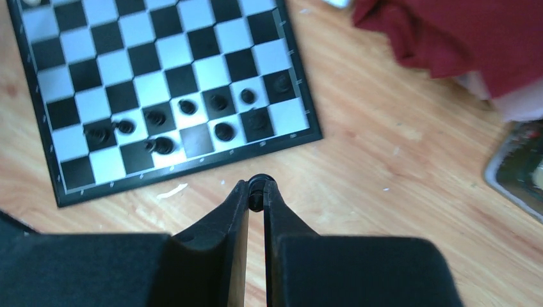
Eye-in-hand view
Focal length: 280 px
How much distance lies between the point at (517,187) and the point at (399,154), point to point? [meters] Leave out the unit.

0.106

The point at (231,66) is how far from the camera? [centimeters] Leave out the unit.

27.9

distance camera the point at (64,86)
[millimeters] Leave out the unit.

279

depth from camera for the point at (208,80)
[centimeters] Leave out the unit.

27.8

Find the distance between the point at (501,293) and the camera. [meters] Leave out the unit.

0.289

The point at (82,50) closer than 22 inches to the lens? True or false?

true

